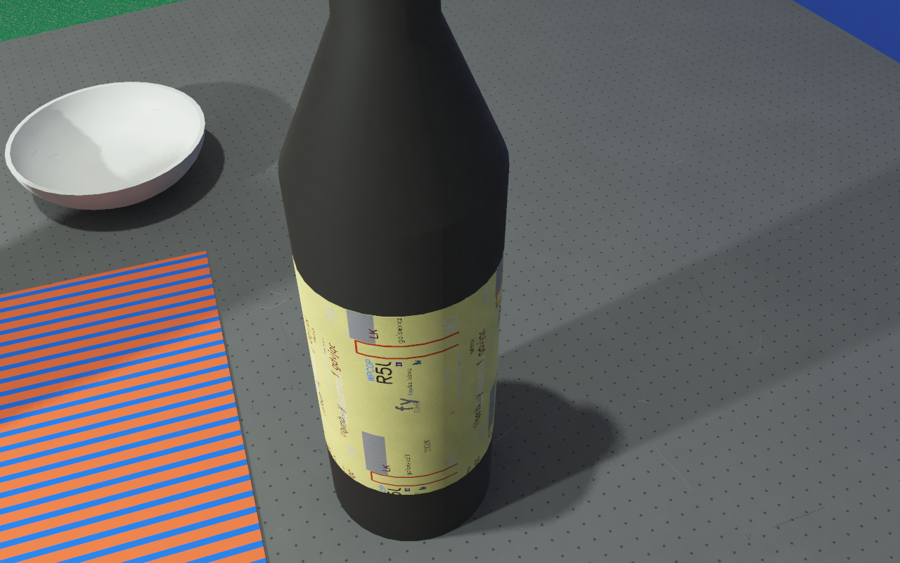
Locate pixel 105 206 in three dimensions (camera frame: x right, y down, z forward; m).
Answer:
(-0.210, -0.046, 0.521)

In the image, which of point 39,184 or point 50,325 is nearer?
point 50,325

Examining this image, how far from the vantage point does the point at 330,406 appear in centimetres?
33.7

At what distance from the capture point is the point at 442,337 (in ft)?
0.96

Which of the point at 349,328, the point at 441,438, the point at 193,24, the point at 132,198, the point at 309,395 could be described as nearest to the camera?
the point at 349,328

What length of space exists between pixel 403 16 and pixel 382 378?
0.13 meters

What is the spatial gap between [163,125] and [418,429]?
36.7cm

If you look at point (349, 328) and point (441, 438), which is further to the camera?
point (441, 438)

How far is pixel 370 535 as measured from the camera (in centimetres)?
38.8

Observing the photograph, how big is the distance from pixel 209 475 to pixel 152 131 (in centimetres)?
28.7

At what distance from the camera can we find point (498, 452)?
16.52 inches

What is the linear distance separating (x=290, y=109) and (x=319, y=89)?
0.40m

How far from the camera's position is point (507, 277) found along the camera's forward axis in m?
0.51

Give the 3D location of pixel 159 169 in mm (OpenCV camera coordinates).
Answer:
(-194, -75, 572)

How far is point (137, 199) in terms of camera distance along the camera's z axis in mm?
526

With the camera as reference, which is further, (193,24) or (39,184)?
(193,24)

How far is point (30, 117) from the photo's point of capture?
56.4 centimetres

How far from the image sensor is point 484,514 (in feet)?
1.30

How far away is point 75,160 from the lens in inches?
22.80

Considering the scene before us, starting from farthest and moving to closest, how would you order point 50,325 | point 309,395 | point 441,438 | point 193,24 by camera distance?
point 193,24 > point 50,325 > point 309,395 > point 441,438

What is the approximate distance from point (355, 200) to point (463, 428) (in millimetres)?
124

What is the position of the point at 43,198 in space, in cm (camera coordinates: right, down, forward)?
(-24.7, -5.1, 52.0)

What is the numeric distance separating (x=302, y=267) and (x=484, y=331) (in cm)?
7.0
